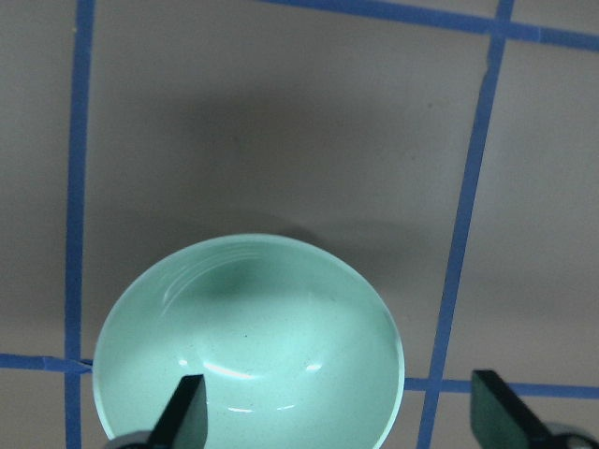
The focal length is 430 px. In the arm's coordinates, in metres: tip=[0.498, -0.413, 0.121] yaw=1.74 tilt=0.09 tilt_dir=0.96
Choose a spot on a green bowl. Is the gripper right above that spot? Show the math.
Green bowl: at (292, 340)
Spot straight below the gripper: (313, 295)
Error right in the picture ≈ -0.013 m
Error up in the picture ≈ -0.028 m
Picture right, in the arm's axes = (cos(yaw), sin(yaw)) = (cos(1.74), sin(1.74)) = (-0.168, 0.986)
Picture up, in the arm's axes = (-sin(yaw), cos(yaw)) = (-0.986, -0.168)
Move = error right · picture right + error up · picture up = -0.013 · (-0.168, 0.986) + (-0.028) · (-0.986, -0.168) = (0.030, -0.008) m
Target = tip + move = (0.498, -0.413) + (0.030, -0.008) = (0.528, -0.421) m
Distance to move = √(0.030² + (-0.008)²) = 0.031 m
Lined up (within 0.02 m)? 0.031 ≥ 0.02, so no
